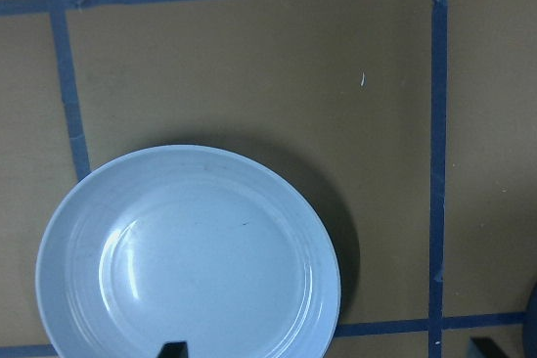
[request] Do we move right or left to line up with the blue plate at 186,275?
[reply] Left
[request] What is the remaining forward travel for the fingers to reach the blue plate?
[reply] 158 millimeters
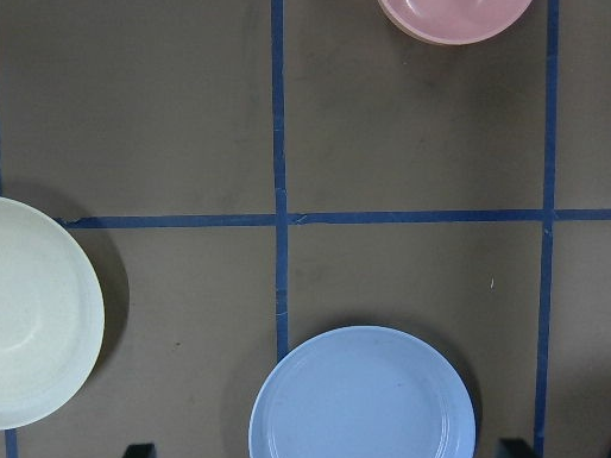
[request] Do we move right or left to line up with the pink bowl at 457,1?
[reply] Right
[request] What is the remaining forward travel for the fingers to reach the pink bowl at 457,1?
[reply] 335 millimeters
